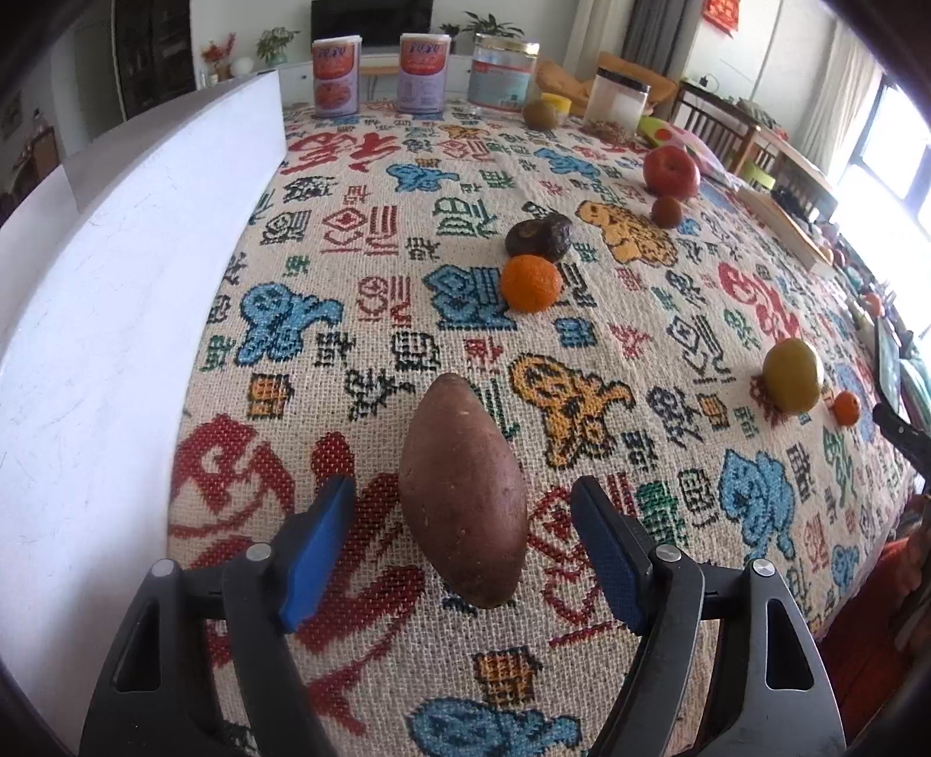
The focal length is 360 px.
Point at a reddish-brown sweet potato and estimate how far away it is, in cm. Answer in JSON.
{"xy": [464, 495], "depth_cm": 9.4}
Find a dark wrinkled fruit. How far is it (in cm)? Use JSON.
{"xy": [539, 234], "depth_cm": 19.1}
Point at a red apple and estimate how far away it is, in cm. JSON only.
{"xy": [671, 169], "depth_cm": 28.3}
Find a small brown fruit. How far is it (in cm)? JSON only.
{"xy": [667, 211], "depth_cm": 26.0}
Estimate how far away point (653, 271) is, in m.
0.231
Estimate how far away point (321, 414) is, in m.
0.143
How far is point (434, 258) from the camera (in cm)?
20.4
